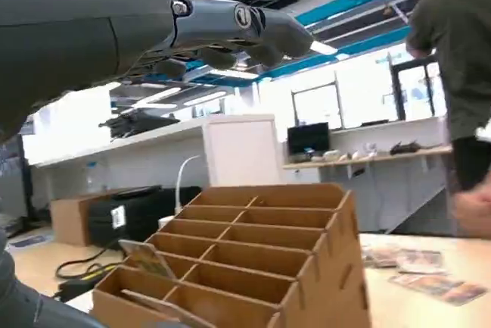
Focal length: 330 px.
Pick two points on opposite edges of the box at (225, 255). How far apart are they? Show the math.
Physical size ≈ 20.2 cm
Edge pixels: (128, 255), (360, 255)
Size in pixels = 360 − 128 = 232 px
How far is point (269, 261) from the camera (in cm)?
25.4
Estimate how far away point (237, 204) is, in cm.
34.7
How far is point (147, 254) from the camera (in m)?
0.29
